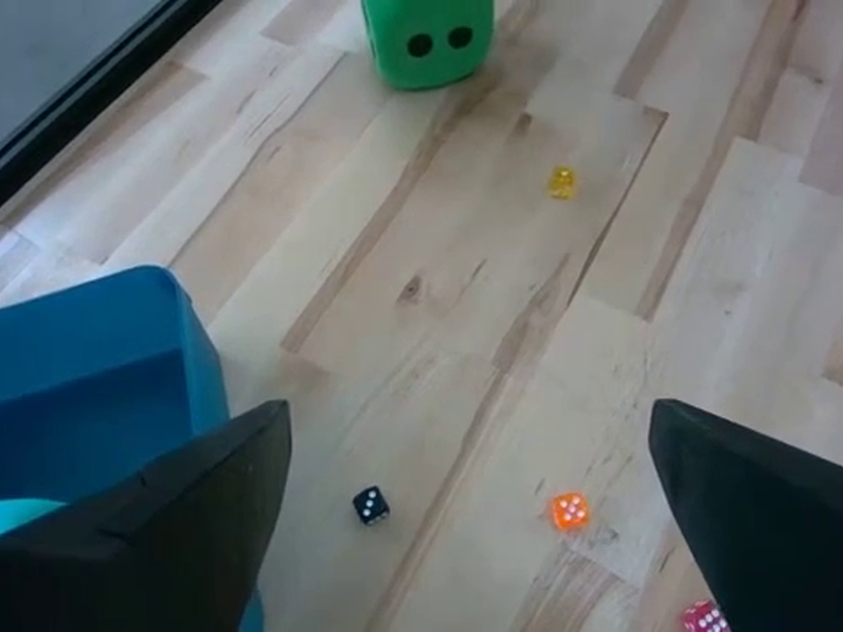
Horizontally, the orange-red die @ [568, 506] is offset from the gripper to the right.
The up/down move of the end effector in its own frame that lines it up with the orange-red die @ [568, 506] is 117 millimeters down.
According to the wrist camera, the bright green die @ [431, 34] sits relative to the claw's center line at 104 millimeters up.
